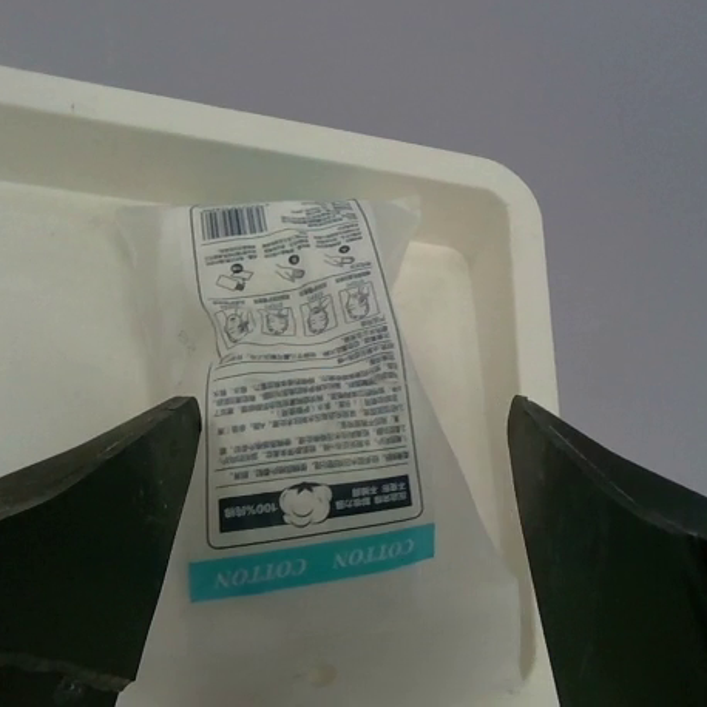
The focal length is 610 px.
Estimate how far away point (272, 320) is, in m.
0.163
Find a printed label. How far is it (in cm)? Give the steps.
Pixel: (309, 437)
Endpoints: (209, 379), (403, 366)
Span in the image = √((403 - 209)² + (379 - 366)²) = 194 px
Real span ≈ 5.0 cm
Distance = focal length · real span / span in the image = 610 · 5.0 / 194 = 15.7 cm
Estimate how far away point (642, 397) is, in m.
0.391
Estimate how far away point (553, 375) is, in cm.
20.4
